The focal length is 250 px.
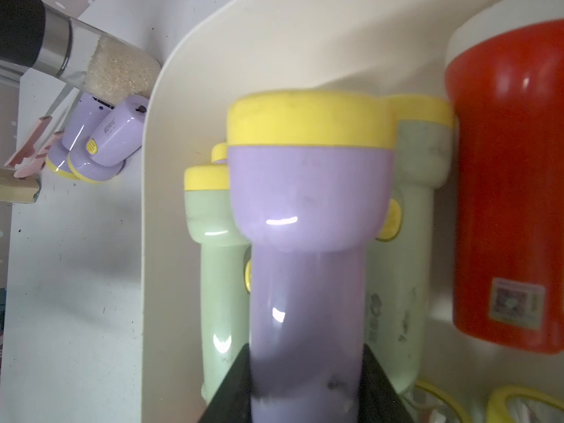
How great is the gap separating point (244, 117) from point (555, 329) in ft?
0.399

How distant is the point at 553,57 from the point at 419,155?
1.86 inches

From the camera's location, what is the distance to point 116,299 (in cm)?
32.0

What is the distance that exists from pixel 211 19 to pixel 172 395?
0.182 m

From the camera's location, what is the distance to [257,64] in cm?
14.6

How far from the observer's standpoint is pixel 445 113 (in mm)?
96

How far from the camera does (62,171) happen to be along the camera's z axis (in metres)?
0.342

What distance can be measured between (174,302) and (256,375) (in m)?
0.094

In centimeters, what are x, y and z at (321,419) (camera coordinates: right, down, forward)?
(1.1, 5.2, 6.7)

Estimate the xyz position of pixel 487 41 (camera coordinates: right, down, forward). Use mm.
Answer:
(75, -57, 84)

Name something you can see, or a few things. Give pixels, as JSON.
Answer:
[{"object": "lilac flashlight", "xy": [305, 233]}]

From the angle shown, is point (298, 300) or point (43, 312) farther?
point (43, 312)

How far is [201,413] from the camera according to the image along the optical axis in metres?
0.156

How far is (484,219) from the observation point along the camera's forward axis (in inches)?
3.52

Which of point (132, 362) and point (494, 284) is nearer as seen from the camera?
point (494, 284)

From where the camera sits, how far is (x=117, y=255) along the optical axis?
0.324 metres

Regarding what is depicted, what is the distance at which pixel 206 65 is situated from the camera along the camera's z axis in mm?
143

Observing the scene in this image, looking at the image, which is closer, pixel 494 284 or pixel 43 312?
pixel 494 284
